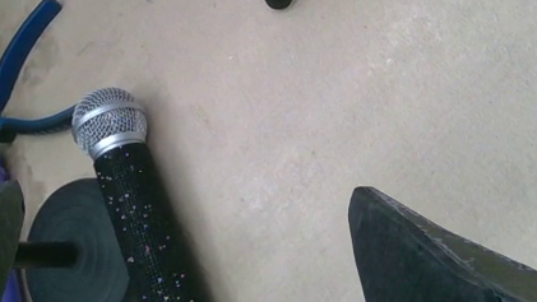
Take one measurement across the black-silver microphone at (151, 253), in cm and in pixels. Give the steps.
True span ~ 3.7 cm
Edges: (127, 262), (185, 242)
Span in the image = sqrt((185 - 127)**2 + (262 - 242)**2) = 61 px
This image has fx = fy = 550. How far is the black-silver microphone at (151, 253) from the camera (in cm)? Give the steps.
Distance from the camera = focal length * true span / span in the image = 550 * 3.7 / 61 = 33.4 cm
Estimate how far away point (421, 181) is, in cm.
29.1
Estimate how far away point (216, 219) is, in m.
0.35
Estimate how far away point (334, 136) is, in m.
0.32
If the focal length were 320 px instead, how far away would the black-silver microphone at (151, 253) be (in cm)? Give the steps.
Distance from the camera = focal length * true span / span in the image = 320 * 3.7 / 61 = 19.4 cm
